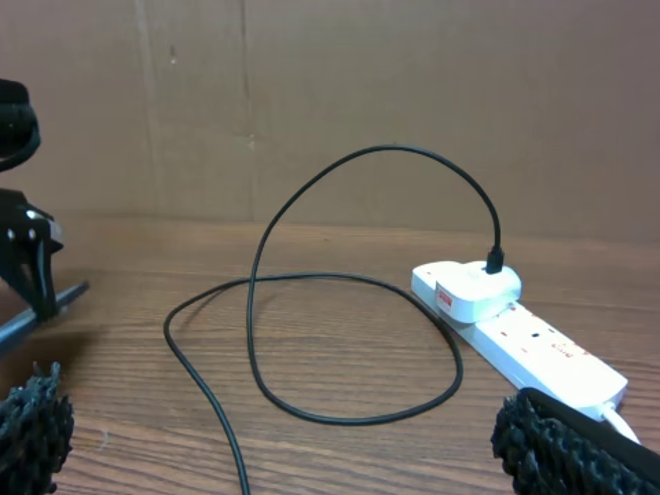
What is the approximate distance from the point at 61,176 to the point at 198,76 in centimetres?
27.6

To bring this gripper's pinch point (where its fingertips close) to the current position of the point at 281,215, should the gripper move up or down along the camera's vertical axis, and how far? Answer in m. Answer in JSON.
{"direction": "up", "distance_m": 0.077}

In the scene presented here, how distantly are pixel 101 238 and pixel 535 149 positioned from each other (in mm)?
576

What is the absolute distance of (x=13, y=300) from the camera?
0.448m

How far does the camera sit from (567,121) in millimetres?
548

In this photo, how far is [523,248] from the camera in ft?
1.886

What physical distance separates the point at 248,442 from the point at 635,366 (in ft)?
1.035

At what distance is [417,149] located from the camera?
1.869ft

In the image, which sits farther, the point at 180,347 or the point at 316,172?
the point at 316,172

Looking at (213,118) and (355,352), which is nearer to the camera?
(355,352)

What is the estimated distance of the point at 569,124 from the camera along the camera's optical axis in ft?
1.802

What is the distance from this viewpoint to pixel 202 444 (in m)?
0.297

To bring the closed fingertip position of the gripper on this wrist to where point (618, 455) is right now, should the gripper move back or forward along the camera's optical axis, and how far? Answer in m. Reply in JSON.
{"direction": "back", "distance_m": 0.025}

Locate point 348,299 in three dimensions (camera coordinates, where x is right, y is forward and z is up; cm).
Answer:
(1.8, 46.3, -5.3)

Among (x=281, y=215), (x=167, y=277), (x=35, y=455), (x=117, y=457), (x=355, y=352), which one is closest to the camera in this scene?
(x=35, y=455)

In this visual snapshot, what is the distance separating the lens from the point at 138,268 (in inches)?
20.23

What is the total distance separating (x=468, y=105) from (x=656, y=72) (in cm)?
19.8

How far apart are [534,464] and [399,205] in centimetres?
53.6

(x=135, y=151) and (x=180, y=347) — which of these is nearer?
(x=180, y=347)

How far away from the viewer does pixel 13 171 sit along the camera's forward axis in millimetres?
651

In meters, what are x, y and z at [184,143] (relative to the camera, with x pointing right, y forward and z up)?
(-0.203, 0.607, 0.145)

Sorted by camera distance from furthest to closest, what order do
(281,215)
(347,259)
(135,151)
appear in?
(135,151) > (281,215) > (347,259)

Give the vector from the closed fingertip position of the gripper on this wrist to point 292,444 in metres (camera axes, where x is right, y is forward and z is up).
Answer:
(-0.018, 0.205, -0.099)

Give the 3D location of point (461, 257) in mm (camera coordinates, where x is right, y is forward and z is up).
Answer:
(156, 549, -12)

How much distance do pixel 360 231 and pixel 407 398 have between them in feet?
0.995

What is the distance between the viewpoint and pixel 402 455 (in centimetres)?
29.5

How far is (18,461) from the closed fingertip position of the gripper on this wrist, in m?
0.051
